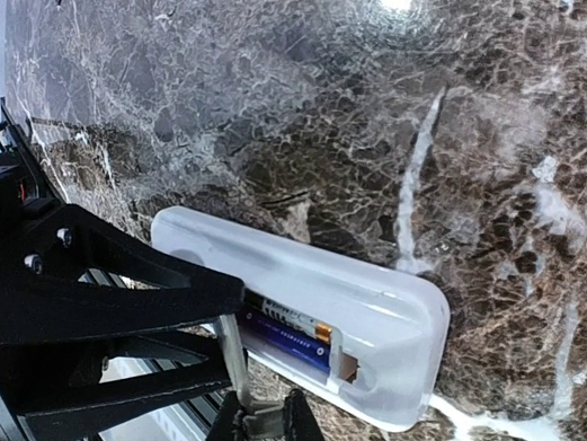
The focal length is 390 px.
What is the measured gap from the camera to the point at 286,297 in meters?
0.114

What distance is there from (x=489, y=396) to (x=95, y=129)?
0.827 ft

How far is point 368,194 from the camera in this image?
0.353 feet

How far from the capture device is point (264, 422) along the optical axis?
94 millimetres

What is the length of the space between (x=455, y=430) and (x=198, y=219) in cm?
12.1

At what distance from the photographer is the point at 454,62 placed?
0.081 meters

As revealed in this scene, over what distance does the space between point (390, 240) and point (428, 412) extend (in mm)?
59

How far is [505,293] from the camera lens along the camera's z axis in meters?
0.087

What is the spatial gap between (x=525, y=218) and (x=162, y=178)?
0.155 meters

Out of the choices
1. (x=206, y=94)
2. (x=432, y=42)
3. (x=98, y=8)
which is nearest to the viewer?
(x=432, y=42)

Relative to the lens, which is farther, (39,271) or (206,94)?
(206,94)

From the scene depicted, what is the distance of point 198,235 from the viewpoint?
5.65 inches

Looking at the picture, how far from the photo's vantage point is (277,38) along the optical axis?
113 mm

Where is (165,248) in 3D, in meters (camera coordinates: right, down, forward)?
(-0.056, 0.012, 0.161)

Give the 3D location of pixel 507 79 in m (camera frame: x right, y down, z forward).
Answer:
(0.049, -0.031, 0.074)

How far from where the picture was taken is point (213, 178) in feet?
0.499

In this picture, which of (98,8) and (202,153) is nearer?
(202,153)

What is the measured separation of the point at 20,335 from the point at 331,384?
0.291ft

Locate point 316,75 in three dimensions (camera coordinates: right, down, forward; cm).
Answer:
(0.7, -4.3, 10.8)

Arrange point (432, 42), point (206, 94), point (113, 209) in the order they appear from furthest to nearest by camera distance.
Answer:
point (113, 209) > point (206, 94) > point (432, 42)

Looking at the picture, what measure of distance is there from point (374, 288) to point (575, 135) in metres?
0.062

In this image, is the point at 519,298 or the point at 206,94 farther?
the point at 206,94

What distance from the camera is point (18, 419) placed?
3.47 inches
